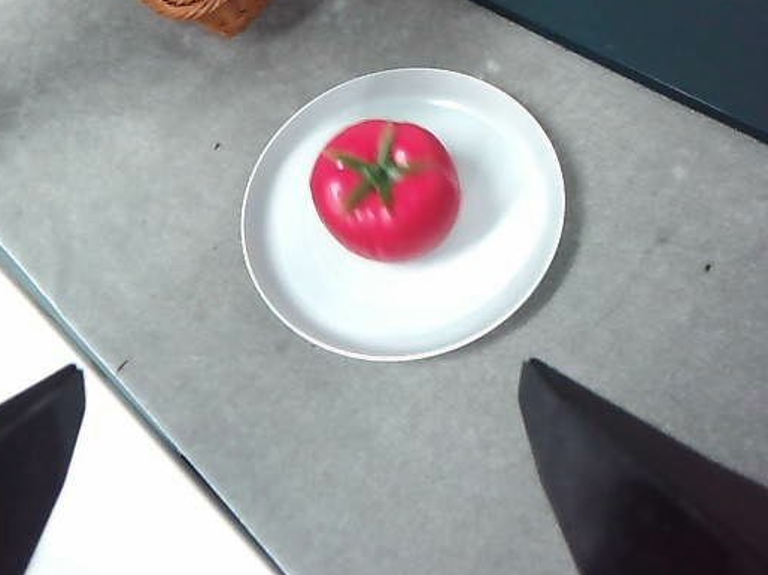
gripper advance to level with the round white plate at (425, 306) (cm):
22.5
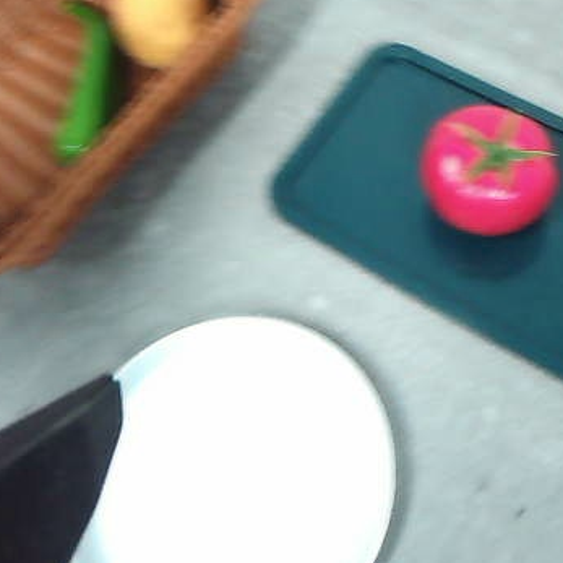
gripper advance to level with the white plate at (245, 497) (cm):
22.6
